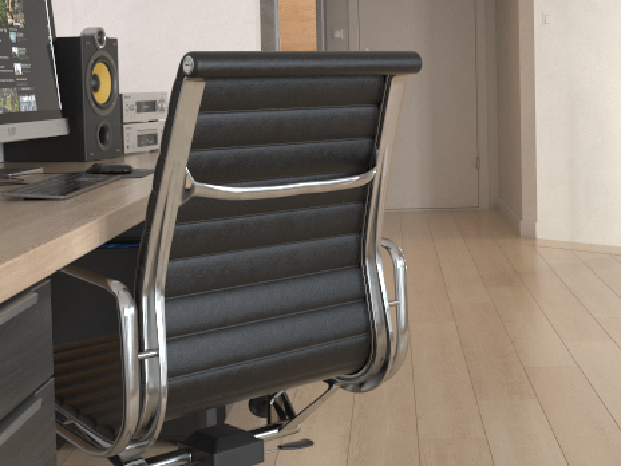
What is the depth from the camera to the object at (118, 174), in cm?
265.1
